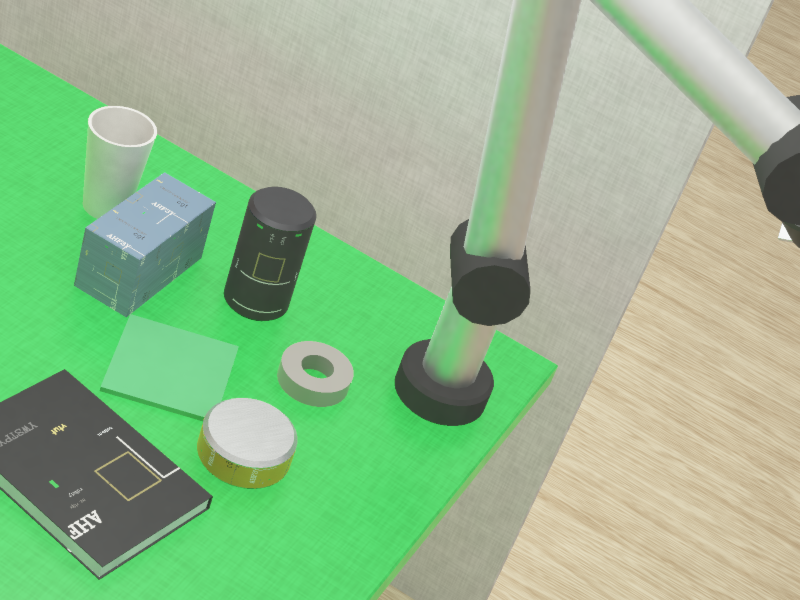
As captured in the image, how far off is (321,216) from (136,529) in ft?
2.410

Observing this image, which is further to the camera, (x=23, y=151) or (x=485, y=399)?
(x=23, y=151)

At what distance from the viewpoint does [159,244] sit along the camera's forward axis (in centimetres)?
155.7

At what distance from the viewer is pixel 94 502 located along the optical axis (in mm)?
1371

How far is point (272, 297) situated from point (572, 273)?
0.429 m

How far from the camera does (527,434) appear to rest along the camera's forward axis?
203.1 cm

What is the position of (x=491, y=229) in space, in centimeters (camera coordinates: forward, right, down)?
(145.9, 8.0, -6.2)

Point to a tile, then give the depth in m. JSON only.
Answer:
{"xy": [169, 368], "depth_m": 1.533}

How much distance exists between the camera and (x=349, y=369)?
5.184 ft

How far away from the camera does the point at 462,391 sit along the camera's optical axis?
5.172 ft

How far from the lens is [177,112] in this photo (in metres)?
2.057

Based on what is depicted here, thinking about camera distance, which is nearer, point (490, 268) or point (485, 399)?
point (490, 268)

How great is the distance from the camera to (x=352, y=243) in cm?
202.2

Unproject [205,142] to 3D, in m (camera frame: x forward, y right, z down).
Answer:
(2.058, -0.241, -0.195)

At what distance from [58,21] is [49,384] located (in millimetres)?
761

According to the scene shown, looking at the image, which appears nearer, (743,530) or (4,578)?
(4,578)

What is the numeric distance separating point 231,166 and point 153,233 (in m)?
0.502

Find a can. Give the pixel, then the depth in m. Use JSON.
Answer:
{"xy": [269, 253], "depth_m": 1.568}

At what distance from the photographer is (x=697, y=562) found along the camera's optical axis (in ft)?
8.098
